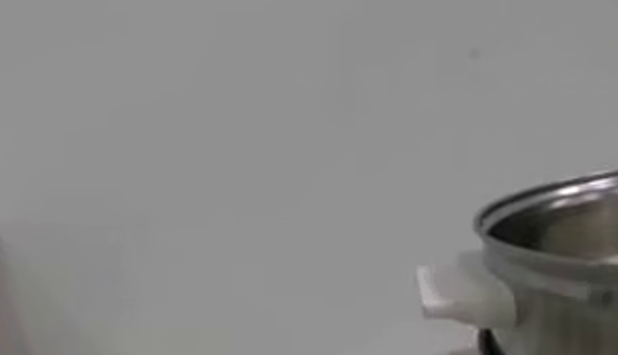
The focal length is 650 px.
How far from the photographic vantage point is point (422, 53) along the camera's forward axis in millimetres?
657

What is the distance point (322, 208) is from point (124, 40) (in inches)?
10.57

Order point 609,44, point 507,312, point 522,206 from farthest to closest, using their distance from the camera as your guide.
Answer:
point 609,44, point 522,206, point 507,312

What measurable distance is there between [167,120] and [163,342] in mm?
245

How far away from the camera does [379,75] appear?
66.1 centimetres

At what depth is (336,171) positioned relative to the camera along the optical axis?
672mm

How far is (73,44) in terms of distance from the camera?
2.201ft

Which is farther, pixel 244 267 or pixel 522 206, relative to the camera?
pixel 244 267

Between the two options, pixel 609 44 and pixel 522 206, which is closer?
pixel 522 206

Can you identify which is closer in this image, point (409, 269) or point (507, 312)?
point (507, 312)

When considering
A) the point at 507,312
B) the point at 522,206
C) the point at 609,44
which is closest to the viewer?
the point at 507,312

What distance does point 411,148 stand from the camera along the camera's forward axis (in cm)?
66.7

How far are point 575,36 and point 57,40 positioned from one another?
511mm

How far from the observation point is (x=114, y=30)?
66.8 cm

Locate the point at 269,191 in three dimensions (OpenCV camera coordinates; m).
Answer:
(-0.043, 0.015, 0.678)

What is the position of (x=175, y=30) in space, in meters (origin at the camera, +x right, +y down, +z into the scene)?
(-0.137, -0.148, 0.665)

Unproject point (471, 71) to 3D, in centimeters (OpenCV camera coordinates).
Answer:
(15.4, -9.9, 65.7)

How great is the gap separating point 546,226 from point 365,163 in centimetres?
25.4

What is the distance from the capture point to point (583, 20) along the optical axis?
0.648m

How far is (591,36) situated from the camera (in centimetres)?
64.8

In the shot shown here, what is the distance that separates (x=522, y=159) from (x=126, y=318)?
1.472 feet

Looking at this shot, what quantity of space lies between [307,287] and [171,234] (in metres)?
0.157

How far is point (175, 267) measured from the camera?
0.689 metres
